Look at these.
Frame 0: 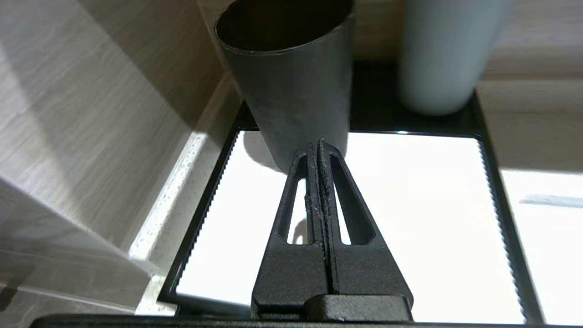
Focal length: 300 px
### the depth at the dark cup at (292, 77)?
14.9cm.

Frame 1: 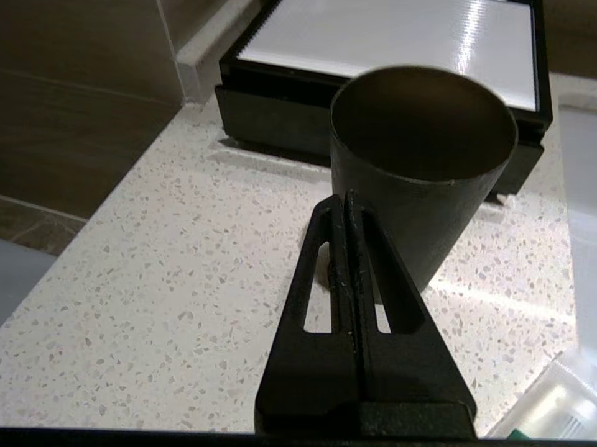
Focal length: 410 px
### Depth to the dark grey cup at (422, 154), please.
19.8cm.

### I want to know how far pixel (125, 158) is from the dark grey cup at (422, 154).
36.2cm.

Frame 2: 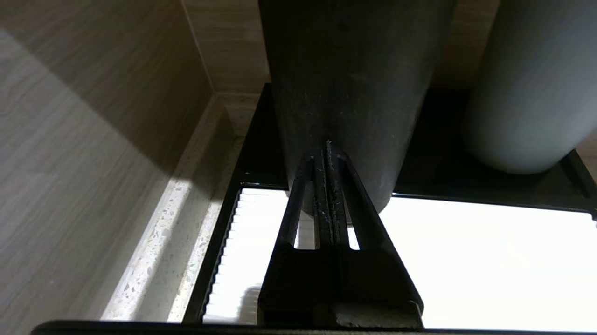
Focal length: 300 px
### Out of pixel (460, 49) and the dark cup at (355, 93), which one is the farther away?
Pixel (460, 49).

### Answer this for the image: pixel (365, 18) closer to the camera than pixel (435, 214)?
Yes.

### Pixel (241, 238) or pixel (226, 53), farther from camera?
Pixel (226, 53).

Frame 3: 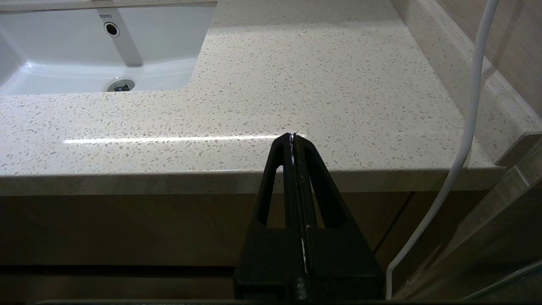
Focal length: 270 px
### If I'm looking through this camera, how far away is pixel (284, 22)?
35.1cm.

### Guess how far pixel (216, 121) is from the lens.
22.8cm.

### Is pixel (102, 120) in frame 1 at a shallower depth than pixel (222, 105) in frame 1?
No.

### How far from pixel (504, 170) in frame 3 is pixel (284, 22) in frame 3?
28.4cm.

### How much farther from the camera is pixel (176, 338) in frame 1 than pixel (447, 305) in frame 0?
6.6cm.

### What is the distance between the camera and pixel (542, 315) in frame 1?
22.5cm.

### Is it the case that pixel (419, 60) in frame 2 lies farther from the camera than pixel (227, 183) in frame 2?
No.

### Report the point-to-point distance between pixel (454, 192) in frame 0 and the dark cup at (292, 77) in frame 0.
13.5cm.

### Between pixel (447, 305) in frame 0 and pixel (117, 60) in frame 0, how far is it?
26.2cm.

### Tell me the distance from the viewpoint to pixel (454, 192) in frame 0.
19.8cm.

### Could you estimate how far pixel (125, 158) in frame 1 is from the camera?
45.5cm.

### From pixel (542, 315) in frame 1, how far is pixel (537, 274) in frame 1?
2.8cm.

